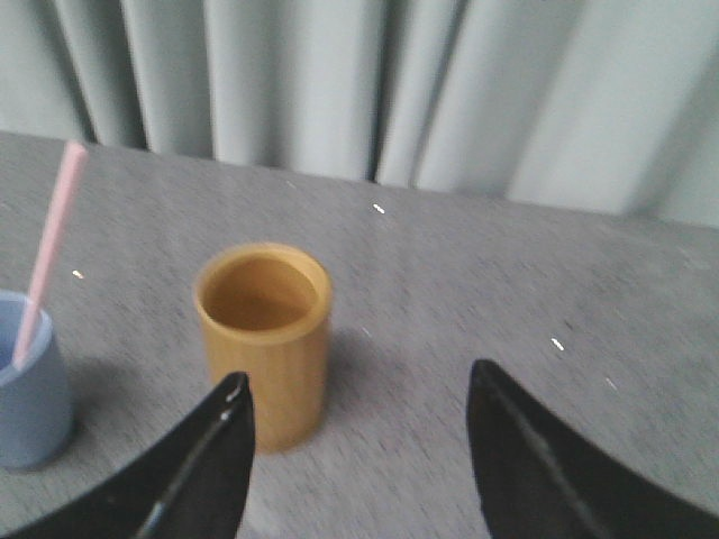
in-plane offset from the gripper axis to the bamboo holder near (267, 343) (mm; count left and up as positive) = +52, -77
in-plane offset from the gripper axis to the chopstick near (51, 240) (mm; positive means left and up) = +171, -28
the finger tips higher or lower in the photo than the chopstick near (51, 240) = lower
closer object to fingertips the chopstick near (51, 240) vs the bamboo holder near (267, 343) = bamboo holder
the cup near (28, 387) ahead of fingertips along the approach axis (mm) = 168
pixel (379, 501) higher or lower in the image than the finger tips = lower
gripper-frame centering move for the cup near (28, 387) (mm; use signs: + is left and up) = +188, -108
